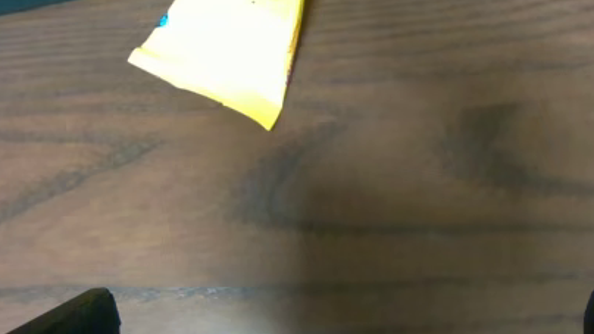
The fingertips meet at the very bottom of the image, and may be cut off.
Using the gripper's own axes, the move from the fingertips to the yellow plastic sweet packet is 2.1 inches left, 1.0 inches up and 5.2 inches forward.
